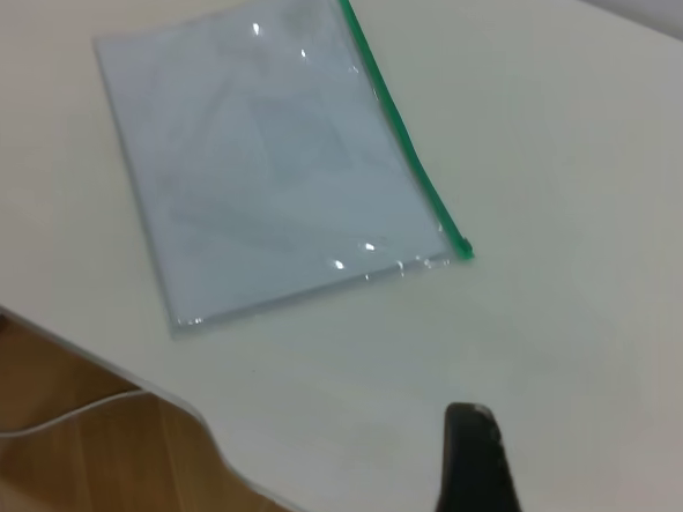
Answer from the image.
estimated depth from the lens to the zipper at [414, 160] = 595 mm
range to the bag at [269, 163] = 578 mm
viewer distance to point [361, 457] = 462 mm
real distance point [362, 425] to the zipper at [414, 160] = 236 mm
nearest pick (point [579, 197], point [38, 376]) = Point [579, 197]
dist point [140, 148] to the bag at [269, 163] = 105 mm
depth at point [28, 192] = 545 mm
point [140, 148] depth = 575 mm
